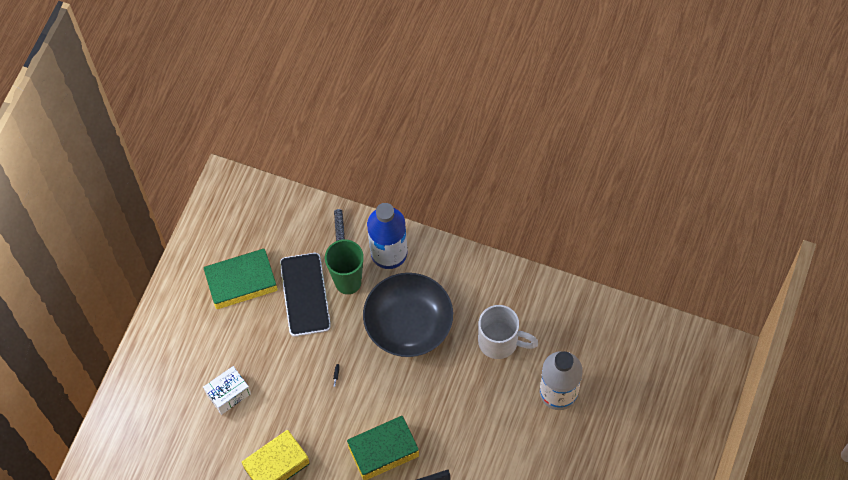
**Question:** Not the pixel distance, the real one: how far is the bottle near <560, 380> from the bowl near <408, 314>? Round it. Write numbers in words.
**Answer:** Thirty-two centimetres

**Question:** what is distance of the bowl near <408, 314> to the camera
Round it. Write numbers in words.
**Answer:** Two hundred eighty-seven centimetres

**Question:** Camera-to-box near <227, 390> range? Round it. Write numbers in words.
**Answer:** Two hundred seventy-eight centimetres

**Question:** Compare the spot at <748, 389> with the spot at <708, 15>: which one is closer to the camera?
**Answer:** The spot at <748, 389>

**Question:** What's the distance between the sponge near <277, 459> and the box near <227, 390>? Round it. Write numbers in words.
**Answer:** Fifteen centimetres

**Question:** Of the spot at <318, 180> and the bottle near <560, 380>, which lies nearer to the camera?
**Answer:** The bottle near <560, 380>

